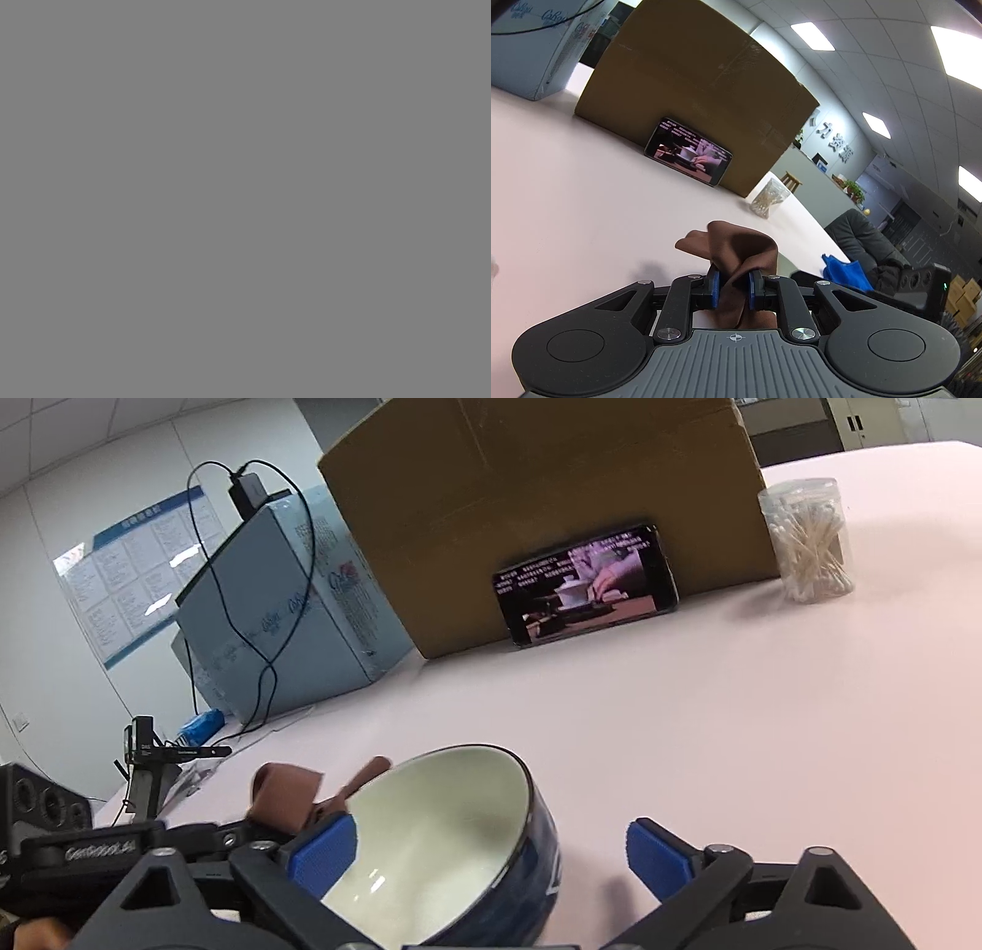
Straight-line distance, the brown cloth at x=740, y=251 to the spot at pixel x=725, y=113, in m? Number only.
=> 0.29
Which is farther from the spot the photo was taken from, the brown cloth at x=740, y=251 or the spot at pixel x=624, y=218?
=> spot at pixel x=624, y=218
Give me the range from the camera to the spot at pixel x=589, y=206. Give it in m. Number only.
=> 0.19
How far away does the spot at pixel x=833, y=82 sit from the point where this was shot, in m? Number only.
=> 3.85
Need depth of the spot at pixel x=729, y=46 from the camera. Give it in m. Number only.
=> 0.29
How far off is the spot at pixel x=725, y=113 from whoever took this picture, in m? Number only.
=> 0.35
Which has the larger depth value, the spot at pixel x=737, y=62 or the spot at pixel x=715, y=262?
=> spot at pixel x=737, y=62
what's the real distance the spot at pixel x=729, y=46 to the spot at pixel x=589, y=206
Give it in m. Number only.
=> 0.30
